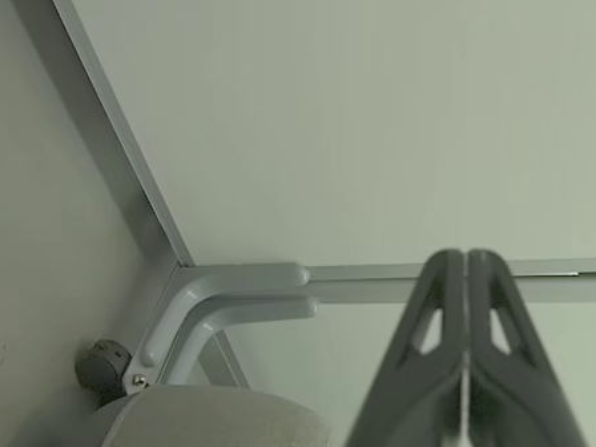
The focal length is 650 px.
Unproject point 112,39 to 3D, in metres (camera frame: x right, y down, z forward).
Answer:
(-0.190, -0.194, 0.747)

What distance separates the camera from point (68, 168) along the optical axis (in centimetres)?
84.8

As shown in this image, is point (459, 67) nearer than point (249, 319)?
Yes

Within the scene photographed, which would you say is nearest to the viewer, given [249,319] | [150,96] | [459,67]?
[459,67]

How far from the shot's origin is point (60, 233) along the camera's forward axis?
0.83 meters

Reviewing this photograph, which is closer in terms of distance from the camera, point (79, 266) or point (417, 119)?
point (417, 119)

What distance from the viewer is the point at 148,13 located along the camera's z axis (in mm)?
717

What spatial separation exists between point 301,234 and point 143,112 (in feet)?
0.79

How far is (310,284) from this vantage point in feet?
3.10

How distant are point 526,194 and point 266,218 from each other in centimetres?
33.4

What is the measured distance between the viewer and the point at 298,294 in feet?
3.13

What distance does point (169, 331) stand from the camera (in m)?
0.91

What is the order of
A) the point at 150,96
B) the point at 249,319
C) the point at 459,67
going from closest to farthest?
the point at 459,67 → the point at 150,96 → the point at 249,319

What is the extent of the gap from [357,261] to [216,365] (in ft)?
1.05

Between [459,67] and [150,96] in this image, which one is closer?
[459,67]

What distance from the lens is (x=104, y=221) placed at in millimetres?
907

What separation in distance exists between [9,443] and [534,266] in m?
0.64

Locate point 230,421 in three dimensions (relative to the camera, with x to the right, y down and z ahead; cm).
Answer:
(-6.6, 20.4, 69.8)

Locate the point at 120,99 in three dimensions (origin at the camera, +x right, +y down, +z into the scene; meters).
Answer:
(-0.194, -0.140, 0.798)

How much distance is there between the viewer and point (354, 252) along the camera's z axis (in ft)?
2.90

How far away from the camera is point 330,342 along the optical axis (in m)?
1.02

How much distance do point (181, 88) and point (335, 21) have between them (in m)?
0.20

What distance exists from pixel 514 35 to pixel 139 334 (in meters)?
0.64
